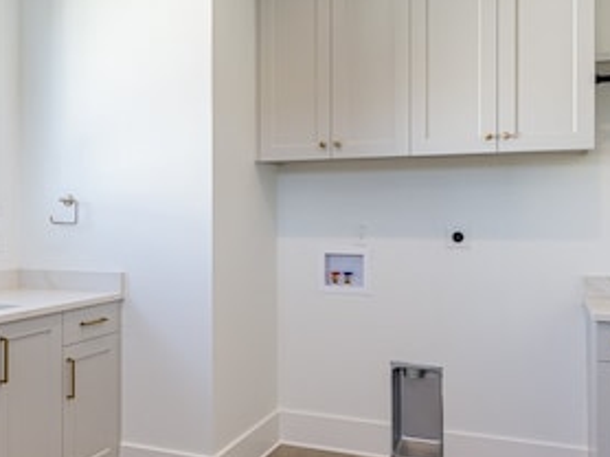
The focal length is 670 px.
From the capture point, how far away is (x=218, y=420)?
302 cm

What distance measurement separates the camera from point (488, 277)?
343cm

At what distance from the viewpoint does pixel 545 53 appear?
306 cm

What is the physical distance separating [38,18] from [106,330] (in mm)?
1587

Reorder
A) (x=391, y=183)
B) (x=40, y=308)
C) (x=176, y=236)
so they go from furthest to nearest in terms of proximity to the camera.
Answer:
(x=391, y=183), (x=176, y=236), (x=40, y=308)

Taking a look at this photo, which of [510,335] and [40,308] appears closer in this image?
[40,308]

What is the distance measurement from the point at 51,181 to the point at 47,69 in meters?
0.56

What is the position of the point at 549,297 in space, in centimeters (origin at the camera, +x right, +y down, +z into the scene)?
(112, 32, 334)

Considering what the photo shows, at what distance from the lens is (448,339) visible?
3487 mm

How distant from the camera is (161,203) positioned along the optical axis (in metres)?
3.02

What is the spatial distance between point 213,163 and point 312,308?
111 centimetres

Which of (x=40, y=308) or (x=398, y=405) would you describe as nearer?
(x=40, y=308)

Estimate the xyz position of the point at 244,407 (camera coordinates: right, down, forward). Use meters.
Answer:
(-0.31, 0.87, 3.30)

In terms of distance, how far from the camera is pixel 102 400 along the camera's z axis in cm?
294

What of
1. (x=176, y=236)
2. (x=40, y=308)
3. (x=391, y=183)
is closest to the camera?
(x=40, y=308)

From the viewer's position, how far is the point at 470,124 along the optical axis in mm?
3171

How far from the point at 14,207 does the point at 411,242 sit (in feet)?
6.60

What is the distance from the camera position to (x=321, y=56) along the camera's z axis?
133 inches

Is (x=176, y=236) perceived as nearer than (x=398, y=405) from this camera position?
Yes

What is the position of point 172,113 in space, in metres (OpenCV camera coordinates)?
(-0.61, -0.52, 2.99)

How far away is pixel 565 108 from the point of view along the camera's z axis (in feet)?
9.95

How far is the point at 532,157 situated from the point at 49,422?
8.11ft

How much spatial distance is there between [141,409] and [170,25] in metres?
1.77
